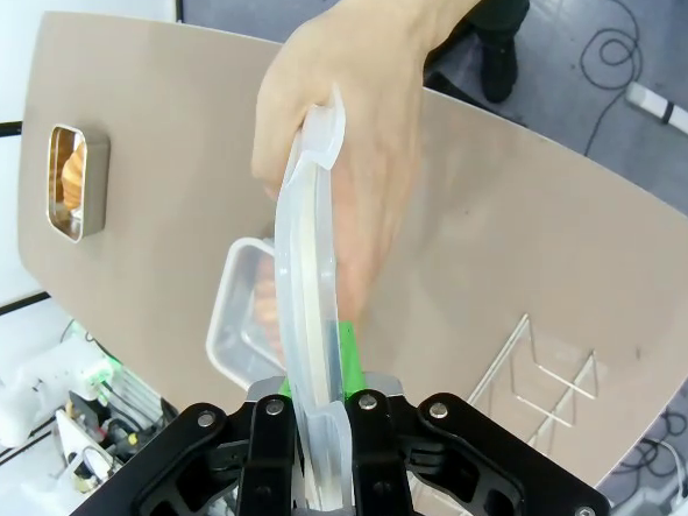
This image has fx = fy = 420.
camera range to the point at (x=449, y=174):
15.7 in
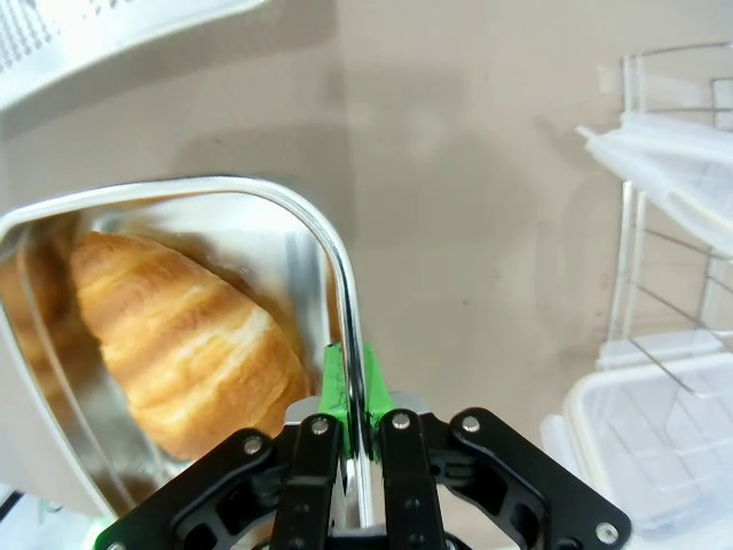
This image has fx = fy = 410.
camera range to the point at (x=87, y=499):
14.6 in
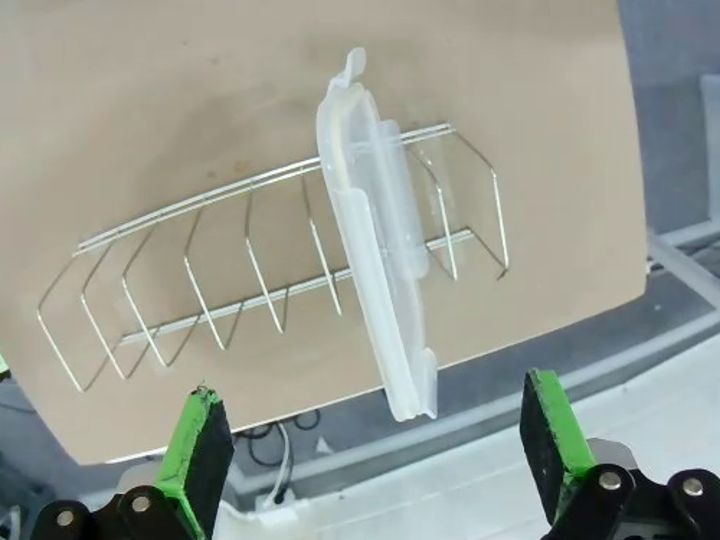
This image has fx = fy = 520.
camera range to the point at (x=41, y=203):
14.0 in
